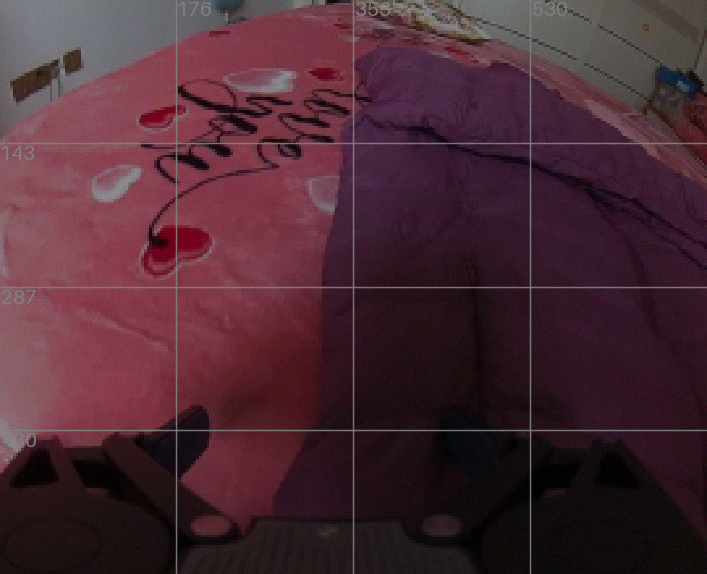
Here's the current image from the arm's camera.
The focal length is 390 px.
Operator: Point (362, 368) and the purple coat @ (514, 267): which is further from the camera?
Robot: the purple coat @ (514, 267)
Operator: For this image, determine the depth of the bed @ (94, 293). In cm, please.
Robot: 17.8 cm
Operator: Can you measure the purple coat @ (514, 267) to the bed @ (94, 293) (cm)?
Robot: 22.6 cm
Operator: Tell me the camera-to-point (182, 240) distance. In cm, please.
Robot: 21.4 cm
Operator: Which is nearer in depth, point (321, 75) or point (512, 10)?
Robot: point (321, 75)
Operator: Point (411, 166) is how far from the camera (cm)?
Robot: 26.1 cm
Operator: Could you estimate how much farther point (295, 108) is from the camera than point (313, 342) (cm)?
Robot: 18.1 cm
